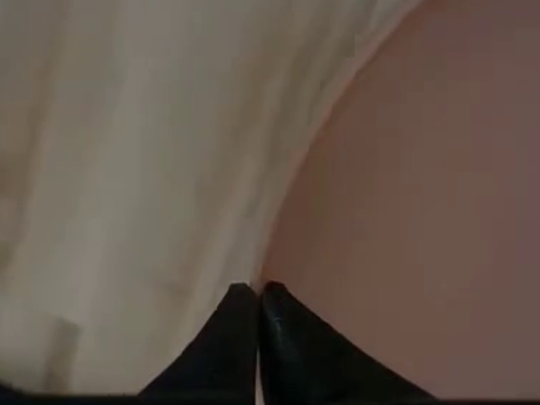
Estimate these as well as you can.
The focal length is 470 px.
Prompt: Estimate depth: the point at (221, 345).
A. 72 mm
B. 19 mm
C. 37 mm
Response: A

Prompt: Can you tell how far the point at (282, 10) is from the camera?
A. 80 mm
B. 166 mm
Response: B

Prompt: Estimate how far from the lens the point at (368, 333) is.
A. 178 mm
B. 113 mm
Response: A

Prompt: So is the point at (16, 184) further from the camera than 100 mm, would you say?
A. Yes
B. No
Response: A

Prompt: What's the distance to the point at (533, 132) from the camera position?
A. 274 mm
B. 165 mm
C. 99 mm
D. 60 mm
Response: B

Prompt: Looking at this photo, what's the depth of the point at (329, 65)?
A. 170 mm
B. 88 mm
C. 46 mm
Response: A

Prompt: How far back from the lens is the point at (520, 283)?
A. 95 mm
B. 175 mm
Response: B

